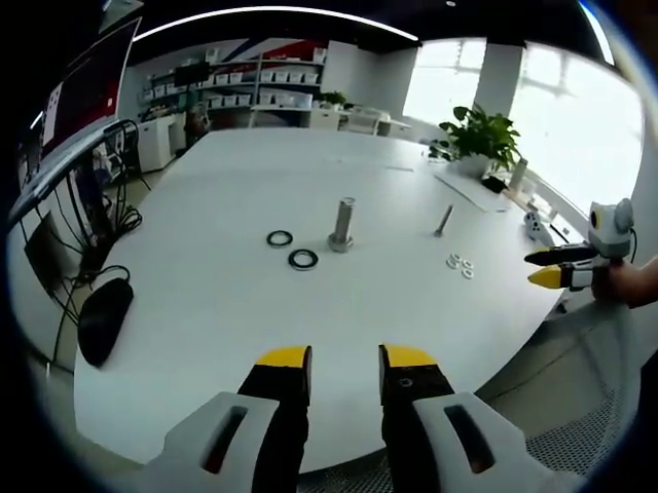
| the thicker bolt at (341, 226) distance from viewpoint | 0.3 m |
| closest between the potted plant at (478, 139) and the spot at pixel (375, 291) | the spot at pixel (375, 291) |
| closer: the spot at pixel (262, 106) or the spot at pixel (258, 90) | the spot at pixel (262, 106) |
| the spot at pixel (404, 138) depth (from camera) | 3.0 m |
